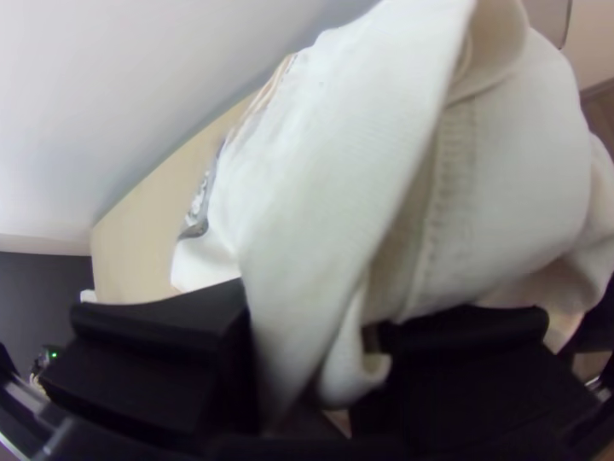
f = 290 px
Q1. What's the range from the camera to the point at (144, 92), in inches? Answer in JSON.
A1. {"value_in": 14.3}

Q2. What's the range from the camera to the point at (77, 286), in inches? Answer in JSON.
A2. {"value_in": 55.0}

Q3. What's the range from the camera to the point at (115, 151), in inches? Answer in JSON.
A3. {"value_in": 19.6}

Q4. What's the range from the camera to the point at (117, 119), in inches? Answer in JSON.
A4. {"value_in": 15.9}

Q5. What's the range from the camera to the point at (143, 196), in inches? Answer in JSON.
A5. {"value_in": 21.1}

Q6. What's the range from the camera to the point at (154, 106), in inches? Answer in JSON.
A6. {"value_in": 15.9}

